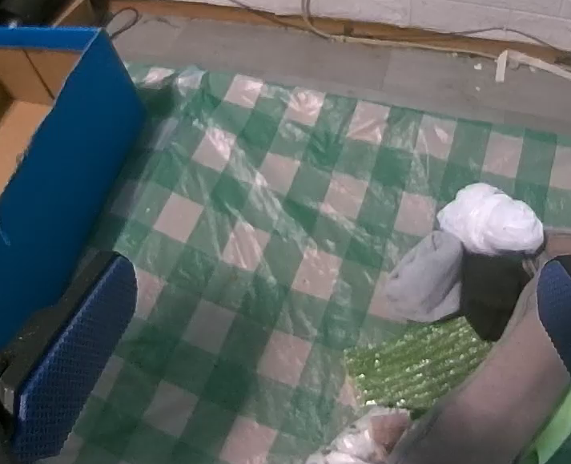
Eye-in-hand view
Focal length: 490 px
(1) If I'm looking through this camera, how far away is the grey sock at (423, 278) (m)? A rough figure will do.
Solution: 0.32
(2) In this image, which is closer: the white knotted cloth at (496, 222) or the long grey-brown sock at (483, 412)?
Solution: long grey-brown sock
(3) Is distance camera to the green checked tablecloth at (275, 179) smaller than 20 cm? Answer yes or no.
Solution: no
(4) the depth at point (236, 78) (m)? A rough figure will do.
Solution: 0.45
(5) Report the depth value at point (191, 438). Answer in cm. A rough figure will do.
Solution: 33
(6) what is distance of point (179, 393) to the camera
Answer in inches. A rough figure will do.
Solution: 13
